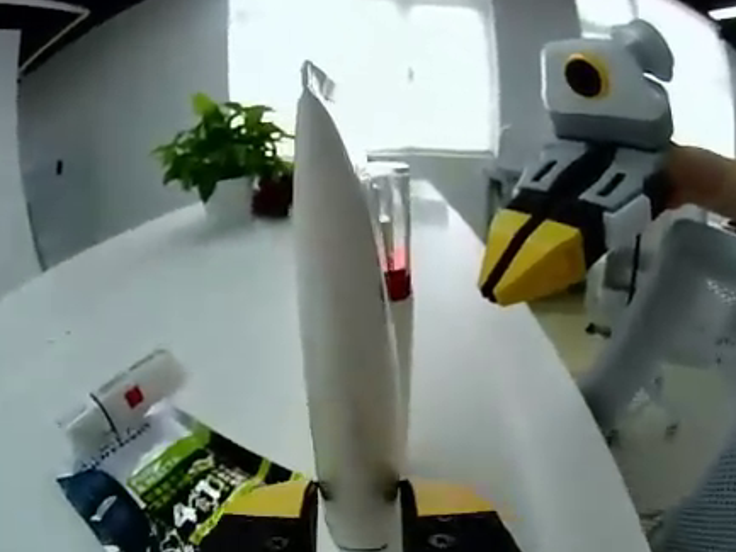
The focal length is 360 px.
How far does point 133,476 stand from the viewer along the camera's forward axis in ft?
0.55

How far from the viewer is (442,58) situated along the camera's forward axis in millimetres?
2016

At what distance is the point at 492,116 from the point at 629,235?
233.7 centimetres

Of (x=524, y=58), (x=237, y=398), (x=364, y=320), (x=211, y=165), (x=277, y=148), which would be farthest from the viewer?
(x=524, y=58)

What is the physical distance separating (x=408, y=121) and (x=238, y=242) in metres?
1.81

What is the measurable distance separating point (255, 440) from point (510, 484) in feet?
0.54

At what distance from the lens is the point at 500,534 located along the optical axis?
6.6 cm

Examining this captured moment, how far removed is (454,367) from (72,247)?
129.74 inches

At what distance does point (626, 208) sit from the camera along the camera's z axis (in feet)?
0.45

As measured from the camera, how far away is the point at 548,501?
156 millimetres

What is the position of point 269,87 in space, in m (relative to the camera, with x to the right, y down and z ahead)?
(-0.620, -1.268, 2.087)

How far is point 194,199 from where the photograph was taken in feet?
7.49

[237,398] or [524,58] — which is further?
[524,58]

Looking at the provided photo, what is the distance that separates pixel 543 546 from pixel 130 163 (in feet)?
9.54

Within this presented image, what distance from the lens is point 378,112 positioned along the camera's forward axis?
7.096ft

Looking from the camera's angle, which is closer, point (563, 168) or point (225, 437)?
point (563, 168)

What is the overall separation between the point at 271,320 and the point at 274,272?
161mm

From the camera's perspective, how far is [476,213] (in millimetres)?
2289

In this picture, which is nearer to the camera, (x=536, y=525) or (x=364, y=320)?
(x=364, y=320)

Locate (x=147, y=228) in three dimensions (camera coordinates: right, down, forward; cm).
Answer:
(-76.8, -19.3, 109.0)

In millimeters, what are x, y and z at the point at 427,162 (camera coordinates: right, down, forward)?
(379, -730, 2198)

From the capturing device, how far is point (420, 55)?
2017mm

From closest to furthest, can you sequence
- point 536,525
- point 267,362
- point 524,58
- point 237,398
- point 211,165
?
point 536,525, point 237,398, point 267,362, point 211,165, point 524,58
